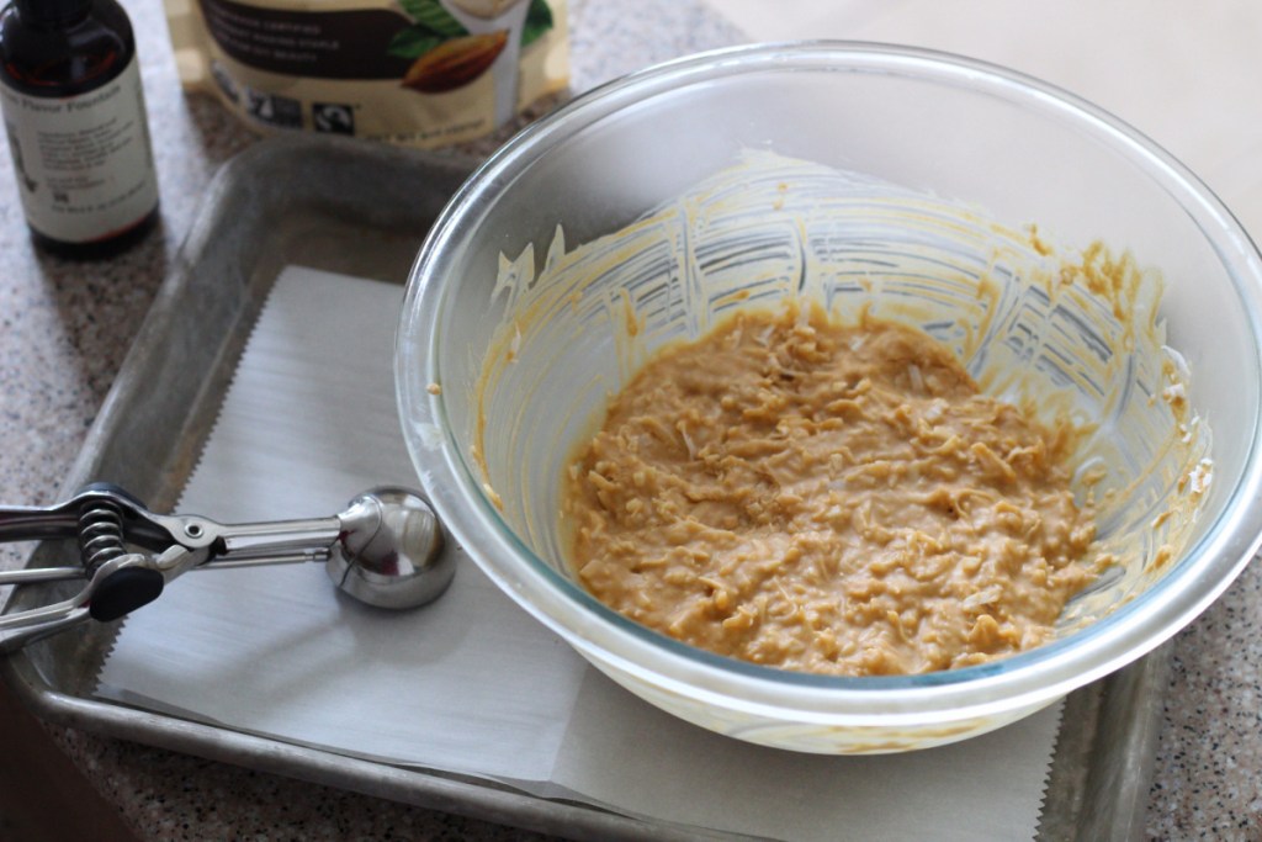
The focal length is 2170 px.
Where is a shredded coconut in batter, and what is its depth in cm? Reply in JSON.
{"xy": [827, 502], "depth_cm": 61.9}
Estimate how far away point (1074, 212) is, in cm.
64.6
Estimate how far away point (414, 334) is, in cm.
58.4
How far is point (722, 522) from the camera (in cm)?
62.0
